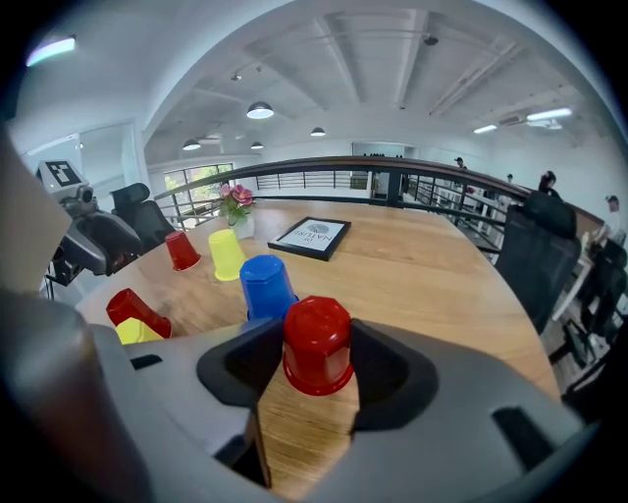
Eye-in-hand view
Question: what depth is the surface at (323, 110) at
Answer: ~400.9 cm.

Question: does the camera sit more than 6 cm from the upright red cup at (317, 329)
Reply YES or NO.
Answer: YES.

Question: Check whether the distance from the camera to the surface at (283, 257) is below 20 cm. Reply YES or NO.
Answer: NO.

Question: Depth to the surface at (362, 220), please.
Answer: ~48.5 cm.

